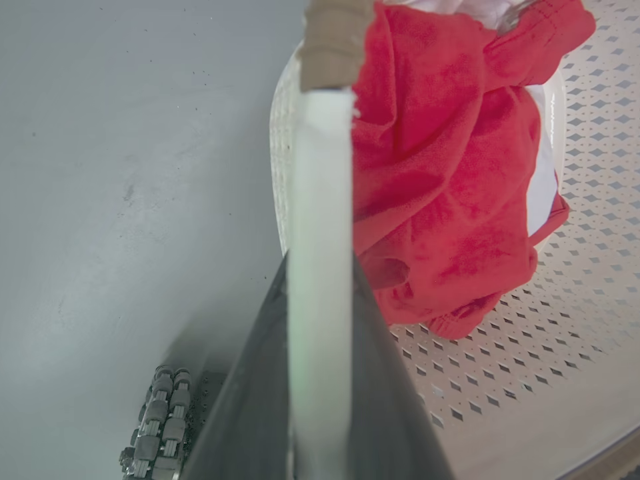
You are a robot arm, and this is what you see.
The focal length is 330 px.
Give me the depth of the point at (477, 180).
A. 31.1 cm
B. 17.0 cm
B

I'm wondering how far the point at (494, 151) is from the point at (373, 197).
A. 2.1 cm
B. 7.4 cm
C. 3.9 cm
B

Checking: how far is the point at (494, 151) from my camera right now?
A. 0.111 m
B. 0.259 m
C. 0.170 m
C

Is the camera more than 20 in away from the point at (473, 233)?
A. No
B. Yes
A

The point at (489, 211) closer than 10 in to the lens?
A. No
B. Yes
B

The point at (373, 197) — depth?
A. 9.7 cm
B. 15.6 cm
B

